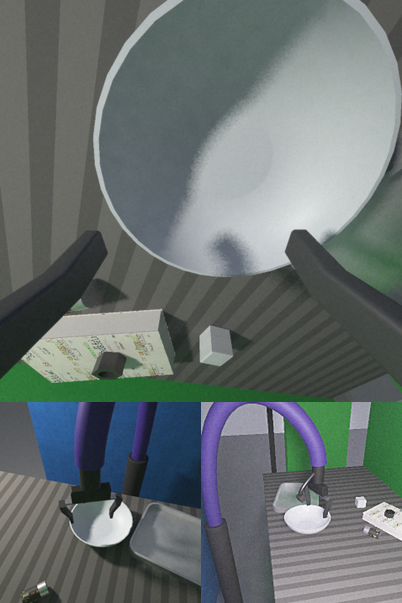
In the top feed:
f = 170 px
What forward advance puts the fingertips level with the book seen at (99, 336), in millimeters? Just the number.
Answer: 51
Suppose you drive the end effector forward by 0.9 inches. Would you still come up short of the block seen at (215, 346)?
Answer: yep
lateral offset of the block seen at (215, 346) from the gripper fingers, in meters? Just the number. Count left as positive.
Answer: -0.026
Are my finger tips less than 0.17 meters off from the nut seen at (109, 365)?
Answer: nope
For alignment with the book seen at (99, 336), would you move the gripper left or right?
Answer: left
